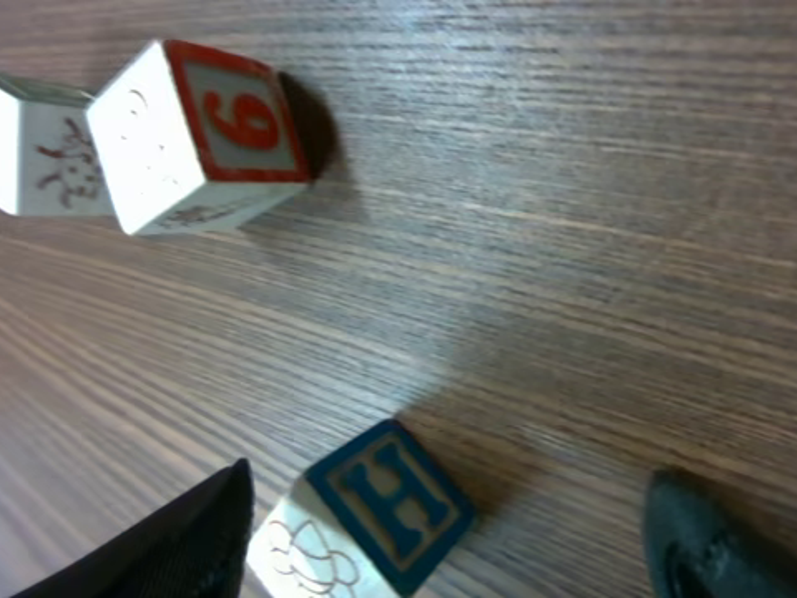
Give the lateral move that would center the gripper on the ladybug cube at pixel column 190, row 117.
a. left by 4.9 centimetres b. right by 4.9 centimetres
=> a.
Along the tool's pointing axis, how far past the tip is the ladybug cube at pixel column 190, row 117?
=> 3.4 centimetres
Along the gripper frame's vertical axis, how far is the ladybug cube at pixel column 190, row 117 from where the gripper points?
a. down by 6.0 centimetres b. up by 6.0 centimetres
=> b.
